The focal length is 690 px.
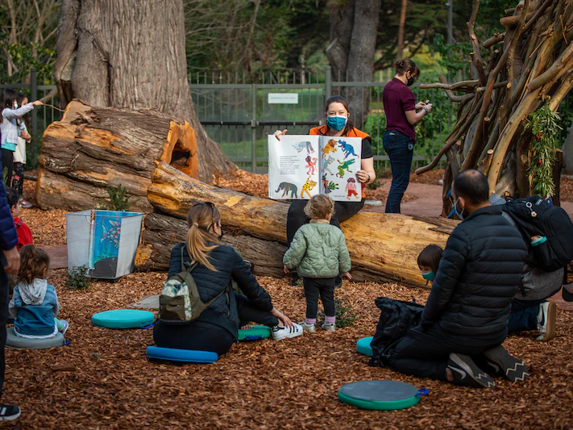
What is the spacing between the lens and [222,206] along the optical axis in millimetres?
6630

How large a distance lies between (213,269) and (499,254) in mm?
1672

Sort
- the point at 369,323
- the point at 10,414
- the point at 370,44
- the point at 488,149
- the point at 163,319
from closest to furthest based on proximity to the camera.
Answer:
1. the point at 10,414
2. the point at 163,319
3. the point at 369,323
4. the point at 488,149
5. the point at 370,44

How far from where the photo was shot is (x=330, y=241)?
4.97 metres

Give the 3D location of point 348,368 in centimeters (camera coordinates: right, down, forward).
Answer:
(38, 95, 429)

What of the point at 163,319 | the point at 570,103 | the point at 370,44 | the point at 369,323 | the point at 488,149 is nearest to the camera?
the point at 163,319

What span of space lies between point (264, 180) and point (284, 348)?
7544mm

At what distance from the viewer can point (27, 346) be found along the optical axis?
4524mm

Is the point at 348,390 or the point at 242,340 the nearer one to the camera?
the point at 348,390

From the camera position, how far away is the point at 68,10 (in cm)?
1038

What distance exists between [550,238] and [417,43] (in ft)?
82.9

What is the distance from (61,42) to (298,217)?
6259 millimetres

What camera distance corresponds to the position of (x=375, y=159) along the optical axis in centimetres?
1551

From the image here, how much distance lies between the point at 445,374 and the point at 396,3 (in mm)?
22477

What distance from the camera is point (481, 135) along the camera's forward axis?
273 inches

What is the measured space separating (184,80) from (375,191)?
12.3 ft

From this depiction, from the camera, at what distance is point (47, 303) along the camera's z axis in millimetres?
4495

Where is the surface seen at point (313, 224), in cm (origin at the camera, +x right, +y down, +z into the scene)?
(19, 7, 504)

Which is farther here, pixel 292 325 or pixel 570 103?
pixel 570 103

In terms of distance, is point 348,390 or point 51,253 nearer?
point 348,390

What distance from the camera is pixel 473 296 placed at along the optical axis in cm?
383

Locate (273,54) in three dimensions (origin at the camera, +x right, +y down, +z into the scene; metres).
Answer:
(-0.48, -6.00, 25.86)

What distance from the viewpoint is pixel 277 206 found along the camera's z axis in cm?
654
